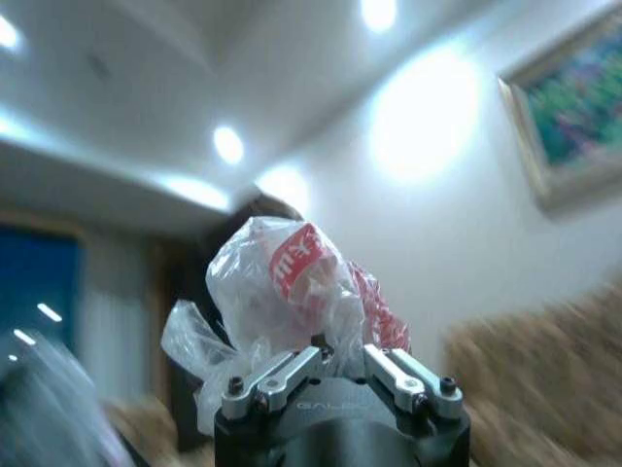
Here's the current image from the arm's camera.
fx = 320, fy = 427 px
Q: I'd like the distance from the camera to the spot at (274, 157). I need it in meters.
A: 2.71
Q: Please tell me the depth of the spot at (416, 108) as seen from the camera. I need it in meters.
A: 2.23
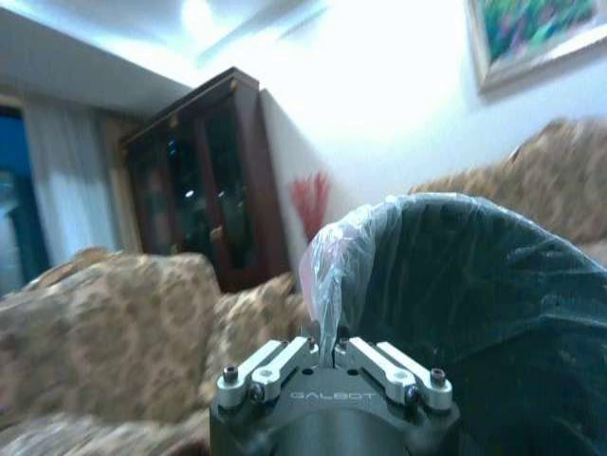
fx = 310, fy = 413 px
Q: I'd like the distance from the camera to the spot at (276, 322). I need it in meters.
A: 1.31
Q: Please tell me the depth of the spot at (422, 36) as seen from the camera. I need it in meters.
A: 2.36
